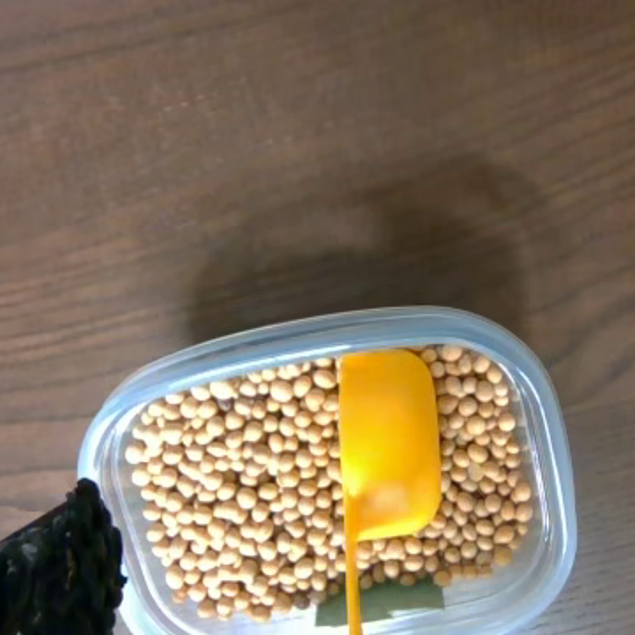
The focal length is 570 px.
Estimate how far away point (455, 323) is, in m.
0.182
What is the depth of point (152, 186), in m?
0.242
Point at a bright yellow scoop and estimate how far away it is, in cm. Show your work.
Position in the image: (387, 399)
Edge pixels: (345, 493), (440, 489)
Span in the image = √((440 - 345)² + (493 - 489)²) = 95 px
Physical span ≈ 3.2 cm
Depth = focal length × physical span / span in the image = 570 × 3.2 / 95 = 19.2 cm
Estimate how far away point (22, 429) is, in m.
0.265
